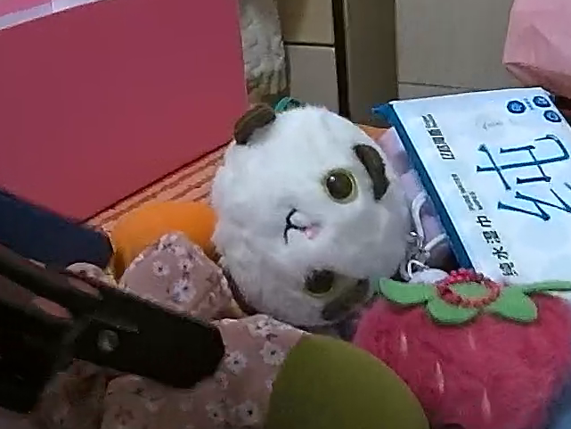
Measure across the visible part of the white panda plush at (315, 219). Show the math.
Real size ~ 6.7 cm
Edge pixels: (215, 219), (411, 219)
Apparent size = 411 - 215 = 196 px
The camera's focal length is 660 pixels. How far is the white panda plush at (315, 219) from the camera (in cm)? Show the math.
Distance = focal length * real size / apparent size = 660 * 6.7 / 196 = 22.6 cm
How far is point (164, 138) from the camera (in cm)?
36.3
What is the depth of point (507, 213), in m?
0.232
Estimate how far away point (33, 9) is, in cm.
45.2
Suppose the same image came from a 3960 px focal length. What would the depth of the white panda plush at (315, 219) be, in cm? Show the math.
Distance = focal length * real size / apparent size = 3960 * 6.7 / 196 = 135.4 cm
